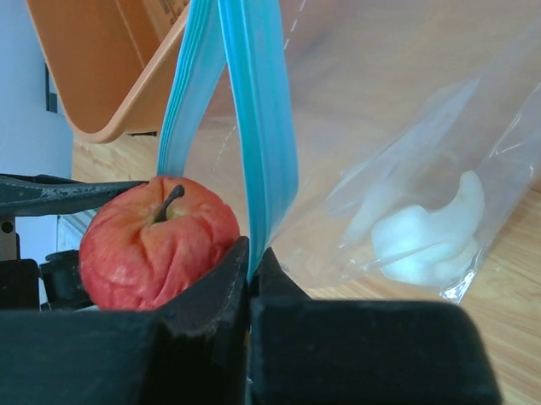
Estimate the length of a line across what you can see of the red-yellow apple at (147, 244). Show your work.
Physical span ≈ 5.9 cm
Edges: (86, 289), (216, 195)
Span in the image = sqrt((216 - 86)^2 + (289 - 195)^2) = 160 px
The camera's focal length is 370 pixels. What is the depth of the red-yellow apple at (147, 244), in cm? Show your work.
Distance from the camera = focal length * physical span / span in the image = 370 * 5.9 / 160 = 13.6 cm
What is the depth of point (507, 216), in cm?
26.9
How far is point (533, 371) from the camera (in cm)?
26.9
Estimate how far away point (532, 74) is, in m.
0.250
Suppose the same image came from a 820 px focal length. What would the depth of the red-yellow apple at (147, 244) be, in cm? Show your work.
Distance from the camera = focal length * physical span / span in the image = 820 * 5.9 / 160 = 30.2 cm
